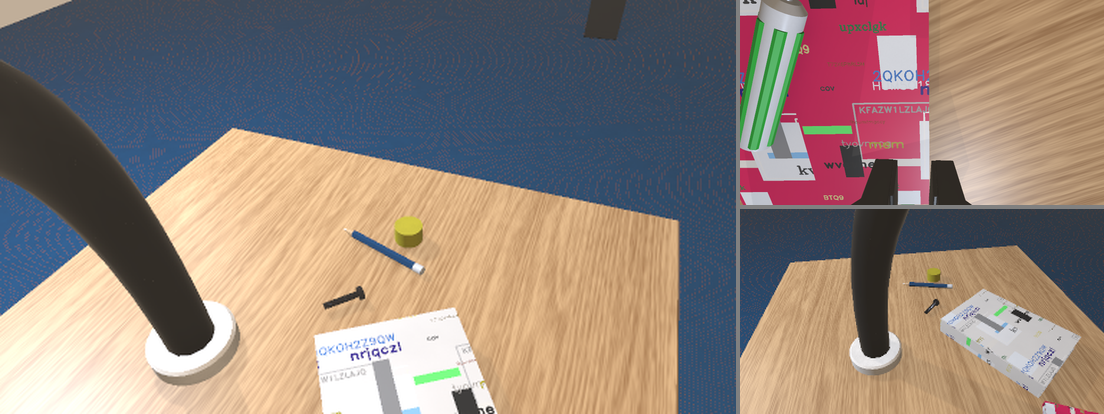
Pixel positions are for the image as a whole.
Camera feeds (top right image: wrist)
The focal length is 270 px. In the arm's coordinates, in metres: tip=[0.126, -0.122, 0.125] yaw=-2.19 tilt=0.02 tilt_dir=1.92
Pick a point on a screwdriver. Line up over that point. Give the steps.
Screwdriver: pixel (769, 72)
Spot straight below the gripper: (915, 133)
Error right in the image ≈ -0.061 m
Error up in the image ≈ 0.040 m
Image right, in the arm's axes = (cos(yaw), sin(yaw)) = (cos(-2.19), sin(-2.19)) = (-0.580, -0.814)
Image up, in the arm's axes = (-sin(yaw), cos(yaw)) = (0.814, -0.580)
Move = error right * image right + error up * image up = -0.061 * (-0.580, -0.814) + 0.040 * (0.814, -0.580) = (0.068, 0.026) m
Goal = tip + move = (0.126, -0.122) + (0.068, 0.026) = (0.194, -0.096) m
Length of the move = sqrt(0.068^2 + 0.026^2) = 0.073 m
Lined up to begin with (within 0.02 m)? 0.073 >= 0.02, so no
